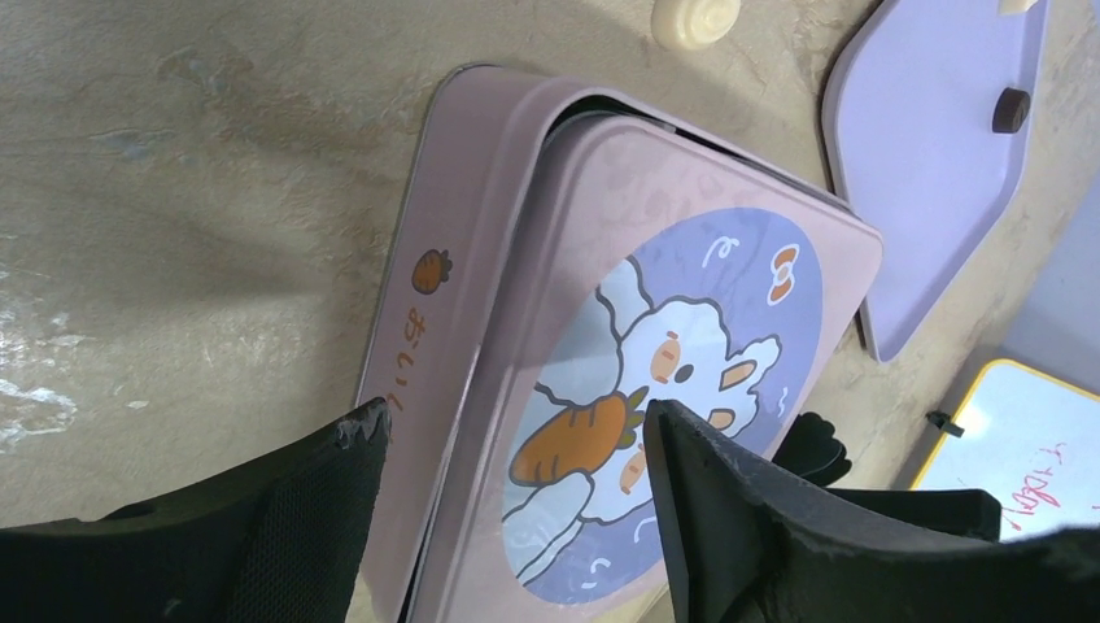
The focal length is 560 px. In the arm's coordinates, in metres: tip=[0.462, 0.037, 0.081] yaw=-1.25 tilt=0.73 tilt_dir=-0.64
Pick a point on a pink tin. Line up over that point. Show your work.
Pink tin: at (624, 269)
Going straight down, the gripper lands at: (521, 405)
Offset right in the picture ≈ 0.035 m
Offset up in the picture ≈ 0.030 m
Picture right, in the arm's axes = (cos(yaw), sin(yaw)) = (cos(-1.25), sin(-1.25)) = (0.315, -0.949)
Picture up, in the arm's axes = (-sin(yaw), cos(yaw)) = (0.949, 0.315)
Move = offset right · picture right + offset up · picture up = 0.035 · (0.315, -0.949) + 0.030 · (0.949, 0.315) = (0.039, -0.024) m
New position = tip + move = (0.462, 0.037) + (0.039, -0.024) = (0.501, 0.013) m
Distance to move = √(0.039² + (-0.024)²) = 0.046 m
Lined up already (within 0.02 m)? 0.046 ≥ 0.02, so no
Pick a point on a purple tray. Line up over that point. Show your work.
Purple tray: at (926, 169)
Going straight down, the gripper lands at: (521, 405)
Offset right in the picture ≈ 0.380 m
Offset up in the picture ≈ 0.014 m
Picture right, in the arm's axes = (cos(yaw), sin(yaw)) = (cos(-1.25), sin(-1.25)) = (0.315, -0.949)
Picture up, in the arm's axes = (-sin(yaw), cos(yaw)) = (0.949, 0.315)
Move = offset right · picture right + offset up · picture up = 0.380 · (0.315, -0.949) + 0.014 · (0.949, 0.315) = (0.133, -0.356) m
New position = tip + move = (0.462, 0.037) + (0.133, -0.356) = (0.595, -0.319) m
Distance to move = √(0.133² + (-0.356)²) = 0.380 m
Lined up already (within 0.02 m)? 0.380 ≥ 0.02, so no
